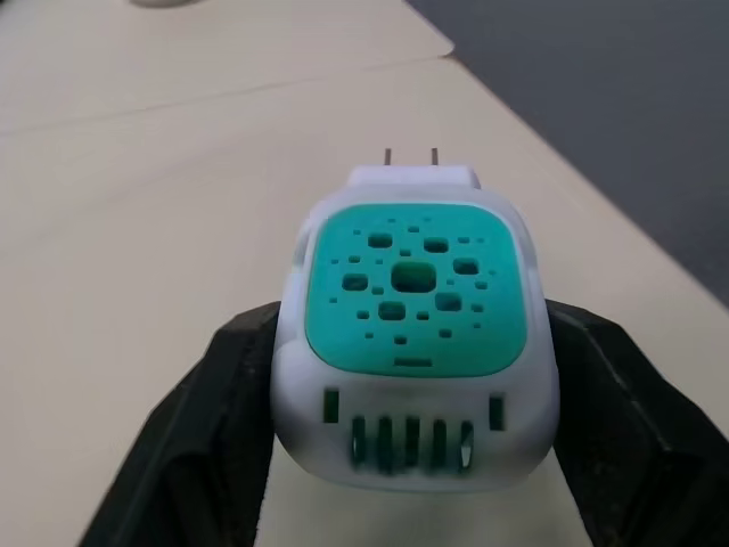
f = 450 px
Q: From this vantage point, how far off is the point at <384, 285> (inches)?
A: 3.2 in.
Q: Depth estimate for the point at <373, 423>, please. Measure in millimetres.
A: 71 mm.
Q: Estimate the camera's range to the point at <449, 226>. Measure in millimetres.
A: 90 mm.
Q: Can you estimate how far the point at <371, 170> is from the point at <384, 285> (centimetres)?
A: 4.3 cm.
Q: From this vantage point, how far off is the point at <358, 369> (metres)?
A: 0.072 m.
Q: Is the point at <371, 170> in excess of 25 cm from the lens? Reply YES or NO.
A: NO.
